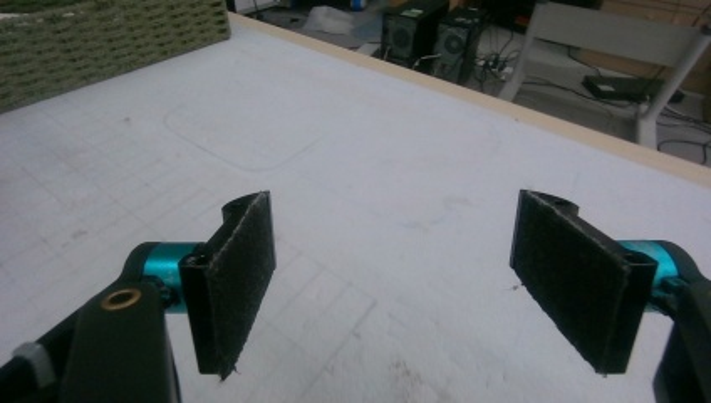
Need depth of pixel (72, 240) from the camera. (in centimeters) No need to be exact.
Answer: 23 cm
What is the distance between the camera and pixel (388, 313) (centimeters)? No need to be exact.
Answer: 21 cm
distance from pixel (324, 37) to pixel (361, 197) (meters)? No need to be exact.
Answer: 2.35 m
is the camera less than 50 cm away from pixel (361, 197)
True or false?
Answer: true
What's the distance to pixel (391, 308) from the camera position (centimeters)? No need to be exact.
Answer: 21 cm
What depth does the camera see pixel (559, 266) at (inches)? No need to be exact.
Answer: 3 in
